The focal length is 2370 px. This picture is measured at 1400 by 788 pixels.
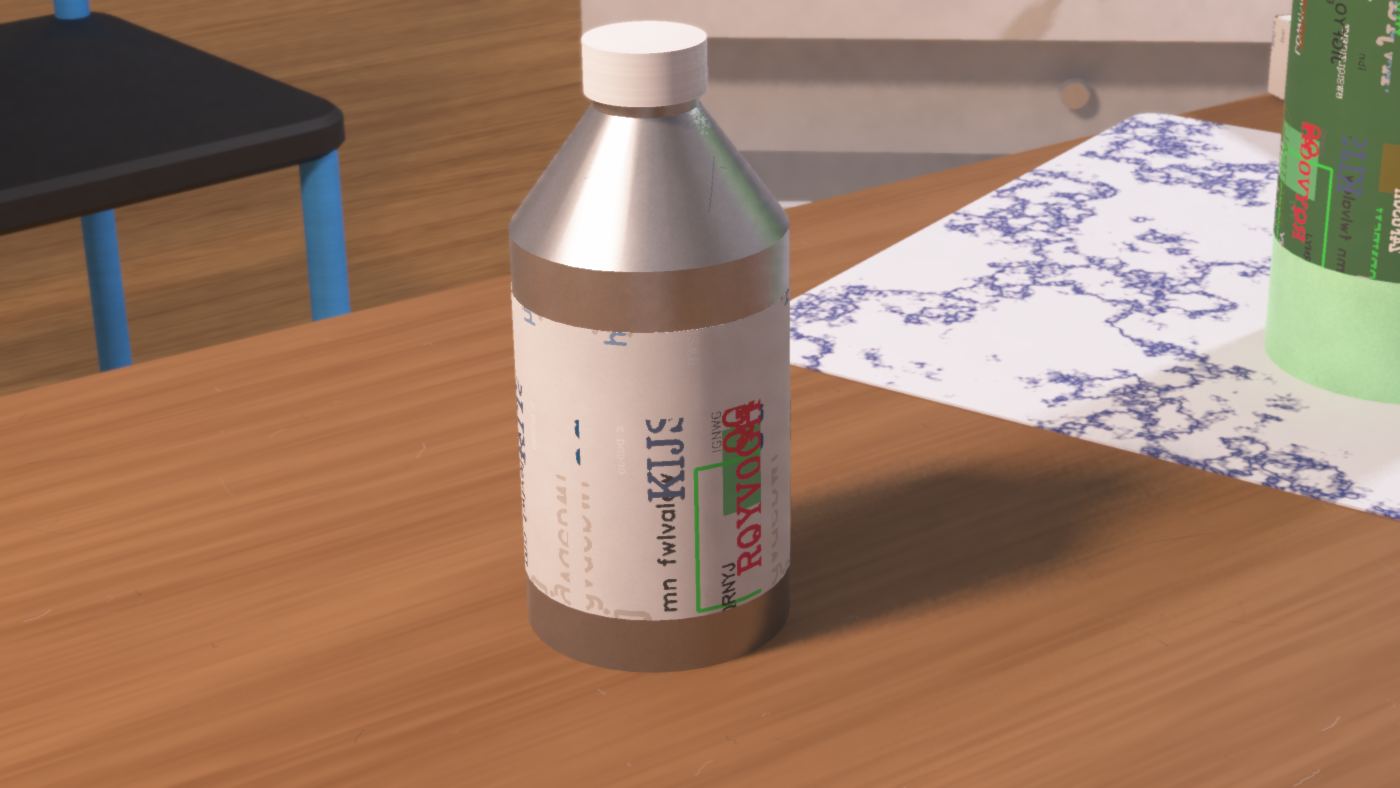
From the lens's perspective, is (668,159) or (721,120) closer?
(668,159)

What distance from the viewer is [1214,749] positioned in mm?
561

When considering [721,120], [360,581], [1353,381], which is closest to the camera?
[360,581]

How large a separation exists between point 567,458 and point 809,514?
118mm

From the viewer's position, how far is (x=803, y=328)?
80.8 cm

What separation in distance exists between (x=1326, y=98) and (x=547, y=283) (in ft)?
0.929

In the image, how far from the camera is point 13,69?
1.797 m

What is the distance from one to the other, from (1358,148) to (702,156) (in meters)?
0.251

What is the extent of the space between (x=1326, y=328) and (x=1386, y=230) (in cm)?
3.9

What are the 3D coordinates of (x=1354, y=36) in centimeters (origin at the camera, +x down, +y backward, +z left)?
(-10.7, -70.9, -19.5)

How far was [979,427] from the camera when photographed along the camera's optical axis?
2.404 ft

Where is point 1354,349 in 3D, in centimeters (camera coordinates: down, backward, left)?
(-1.4, -74.1, -20.4)

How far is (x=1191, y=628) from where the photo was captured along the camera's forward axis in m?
0.614

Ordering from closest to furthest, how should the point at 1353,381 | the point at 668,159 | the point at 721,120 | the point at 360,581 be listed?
the point at 668,159, the point at 360,581, the point at 1353,381, the point at 721,120

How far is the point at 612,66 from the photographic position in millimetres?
558

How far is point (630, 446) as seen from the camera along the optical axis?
0.573m

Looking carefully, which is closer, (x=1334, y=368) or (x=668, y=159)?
(x=668, y=159)

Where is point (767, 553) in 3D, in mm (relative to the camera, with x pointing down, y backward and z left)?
(40, -601, -17)

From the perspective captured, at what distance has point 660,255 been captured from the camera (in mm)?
556

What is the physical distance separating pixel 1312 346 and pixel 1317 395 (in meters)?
0.016

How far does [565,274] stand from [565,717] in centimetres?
10.8

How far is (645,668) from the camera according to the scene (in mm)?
598

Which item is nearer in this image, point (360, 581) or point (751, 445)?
point (751, 445)
